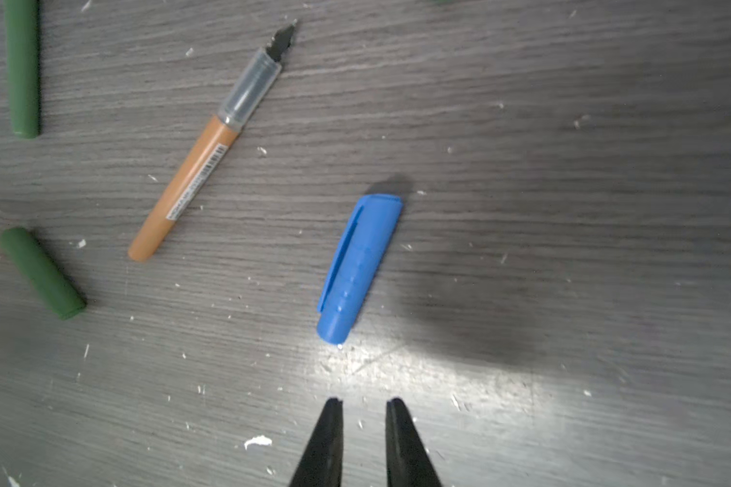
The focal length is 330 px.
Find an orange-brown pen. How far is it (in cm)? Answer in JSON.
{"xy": [223, 128], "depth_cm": 13.3}
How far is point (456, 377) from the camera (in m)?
0.125
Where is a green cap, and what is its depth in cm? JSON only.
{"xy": [20, 245], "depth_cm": 17.5}
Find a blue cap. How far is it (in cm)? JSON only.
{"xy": [365, 237], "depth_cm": 11.8}
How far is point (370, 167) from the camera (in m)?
0.125
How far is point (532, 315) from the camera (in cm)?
11.5
